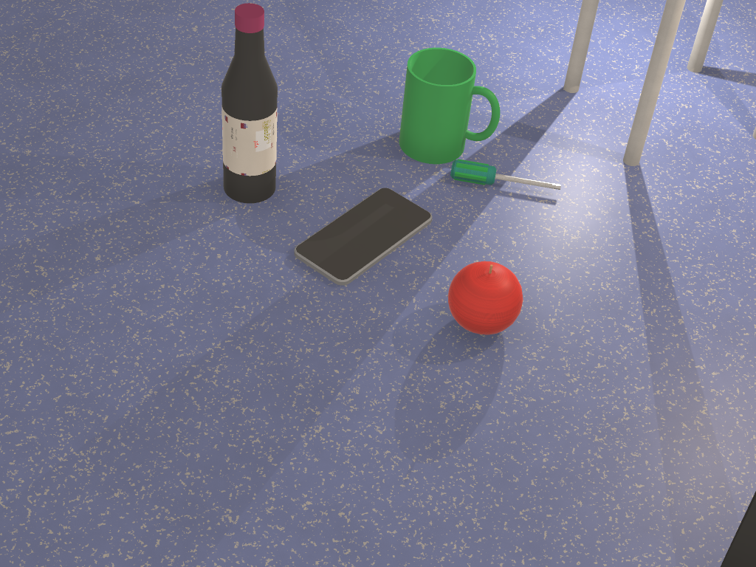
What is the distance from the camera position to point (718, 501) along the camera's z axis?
108.8 centimetres

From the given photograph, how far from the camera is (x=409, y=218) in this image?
133.2cm

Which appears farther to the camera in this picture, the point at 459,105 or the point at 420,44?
the point at 420,44

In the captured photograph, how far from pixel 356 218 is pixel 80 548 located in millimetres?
495

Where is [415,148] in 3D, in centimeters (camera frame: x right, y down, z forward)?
(4.5, -16.2, 141.4)

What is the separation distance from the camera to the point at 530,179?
138.9cm

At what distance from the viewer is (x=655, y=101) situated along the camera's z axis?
1385mm

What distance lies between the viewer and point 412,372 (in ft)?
3.86

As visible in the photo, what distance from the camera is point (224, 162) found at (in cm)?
132.3

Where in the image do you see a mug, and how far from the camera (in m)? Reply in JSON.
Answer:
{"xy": [441, 105], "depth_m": 1.363}

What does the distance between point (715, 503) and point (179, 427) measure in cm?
50.0

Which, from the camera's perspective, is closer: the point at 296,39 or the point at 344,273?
the point at 344,273

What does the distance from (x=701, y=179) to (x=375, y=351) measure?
507 millimetres

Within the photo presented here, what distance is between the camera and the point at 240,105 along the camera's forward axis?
1252mm

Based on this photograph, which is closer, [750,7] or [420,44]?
[420,44]

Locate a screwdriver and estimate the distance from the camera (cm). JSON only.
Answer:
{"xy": [489, 175], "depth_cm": 138.4}

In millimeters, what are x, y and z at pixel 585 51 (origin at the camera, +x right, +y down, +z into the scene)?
(266, -297, 1512)

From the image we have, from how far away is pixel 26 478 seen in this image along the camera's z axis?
1050 millimetres

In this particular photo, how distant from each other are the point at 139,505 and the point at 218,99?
618 millimetres
